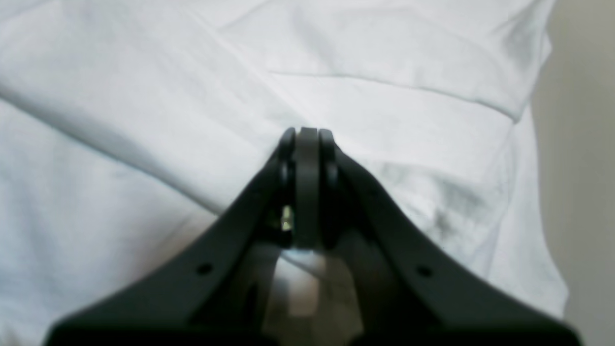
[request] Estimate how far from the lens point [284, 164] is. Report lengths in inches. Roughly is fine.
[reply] 4 in
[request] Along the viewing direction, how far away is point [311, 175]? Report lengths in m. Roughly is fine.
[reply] 0.09 m
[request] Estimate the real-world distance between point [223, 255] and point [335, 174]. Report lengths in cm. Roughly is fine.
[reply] 4 cm
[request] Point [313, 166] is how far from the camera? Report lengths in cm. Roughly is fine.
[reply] 9 cm
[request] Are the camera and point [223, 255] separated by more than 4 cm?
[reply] yes
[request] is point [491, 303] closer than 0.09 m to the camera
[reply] yes
